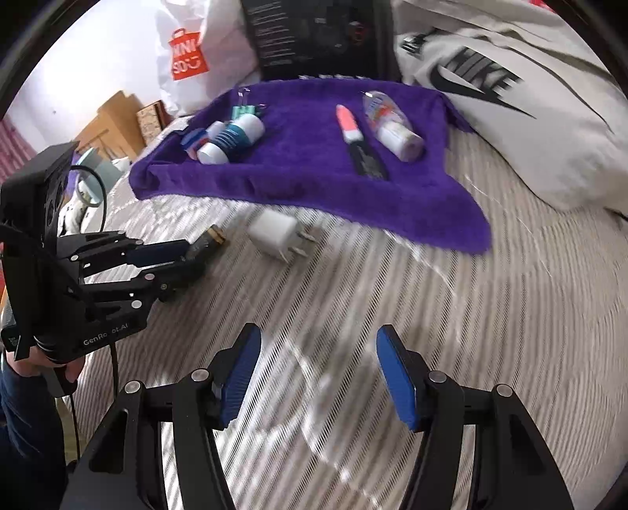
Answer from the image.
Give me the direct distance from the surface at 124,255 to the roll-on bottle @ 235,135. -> ~162 mm.
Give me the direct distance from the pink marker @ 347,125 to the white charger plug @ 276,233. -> ~151 mm.
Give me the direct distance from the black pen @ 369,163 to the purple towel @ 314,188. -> ~59 mm.
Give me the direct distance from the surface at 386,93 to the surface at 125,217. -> ~383 mm.
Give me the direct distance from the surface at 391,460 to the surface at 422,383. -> ~76 mm.
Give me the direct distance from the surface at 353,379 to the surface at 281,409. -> ~46 mm.
